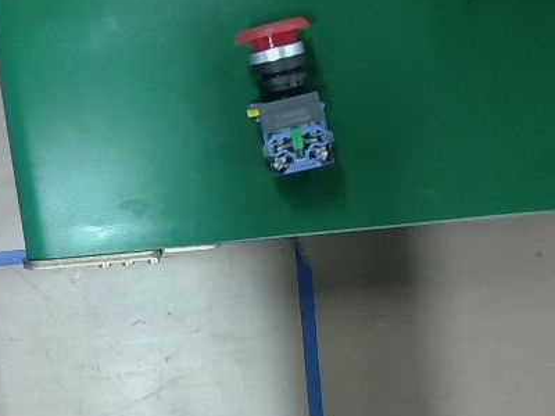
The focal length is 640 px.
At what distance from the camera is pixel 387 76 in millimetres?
361

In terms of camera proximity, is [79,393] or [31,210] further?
[79,393]

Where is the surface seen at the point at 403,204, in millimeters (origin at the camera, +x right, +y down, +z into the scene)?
(71, -2, 370)

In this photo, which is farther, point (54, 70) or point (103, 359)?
point (103, 359)

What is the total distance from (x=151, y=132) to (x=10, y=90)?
0.081 meters

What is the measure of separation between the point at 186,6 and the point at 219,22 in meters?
0.020

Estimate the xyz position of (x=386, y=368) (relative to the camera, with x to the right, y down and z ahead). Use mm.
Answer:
(77, 113, 458)

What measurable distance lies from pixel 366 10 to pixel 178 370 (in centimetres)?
27.1

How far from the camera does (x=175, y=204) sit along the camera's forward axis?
366 mm

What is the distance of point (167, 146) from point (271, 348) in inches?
6.77

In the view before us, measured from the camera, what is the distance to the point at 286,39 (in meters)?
0.343

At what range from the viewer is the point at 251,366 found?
454mm

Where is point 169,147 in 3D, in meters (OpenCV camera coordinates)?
(-0.061, -0.034, 0.362)

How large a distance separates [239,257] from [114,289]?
9.0cm

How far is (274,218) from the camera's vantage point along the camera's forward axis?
1.210 feet

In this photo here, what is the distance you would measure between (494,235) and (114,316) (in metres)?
0.269

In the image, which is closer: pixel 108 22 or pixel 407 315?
pixel 108 22

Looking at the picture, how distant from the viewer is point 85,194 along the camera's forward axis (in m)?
0.363

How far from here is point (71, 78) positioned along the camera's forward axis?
1.159ft

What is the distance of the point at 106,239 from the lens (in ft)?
1.203

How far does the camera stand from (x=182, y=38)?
353 mm
